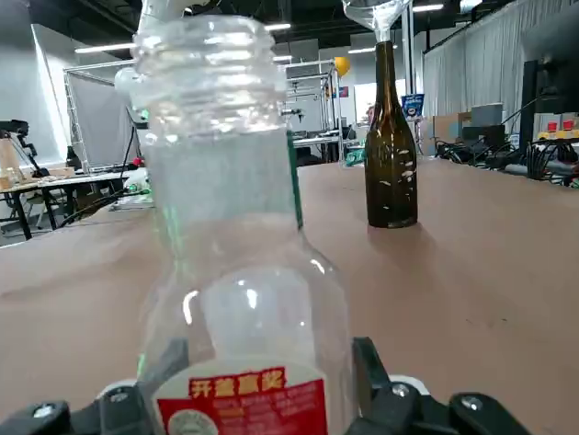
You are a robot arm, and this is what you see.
<question>Let me know the depth of the spot at (185, 253).</question>
<answer>Approximately 11.3 centimetres.</answer>
<question>the depth at the spot at (428, 335)?</question>
<answer>Approximately 29.1 centimetres.</answer>
<question>20 centimetres — is the spot at (453, 278) closer than that to the camera? True or false?</question>
<answer>False.</answer>
